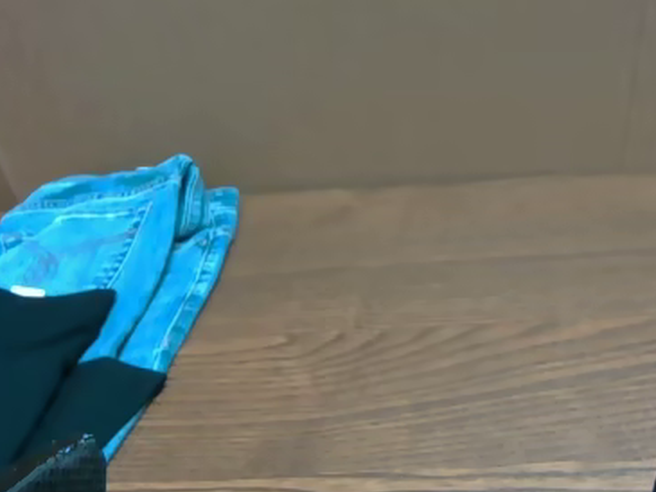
> Which has more distance from the camera: the surface at column 212, row 338 or the surface at column 405, row 70?
surface at column 405, row 70
> Which has more distance from the camera: the surface at column 2, row 351 or the surface at column 137, row 72?
surface at column 137, row 72
> Which has more distance from the camera: the surface at column 601, row 103 or the surface at column 498, row 360?
surface at column 601, row 103
> I want to know how far the surface at column 60, row 17 is from the surface at column 2, row 351. I need it in millimeters. Just the number.
338
> What's the 3D distance the surface at column 405, row 70 to the surface at column 137, row 72? I need it in millimeters. Just the number.
261
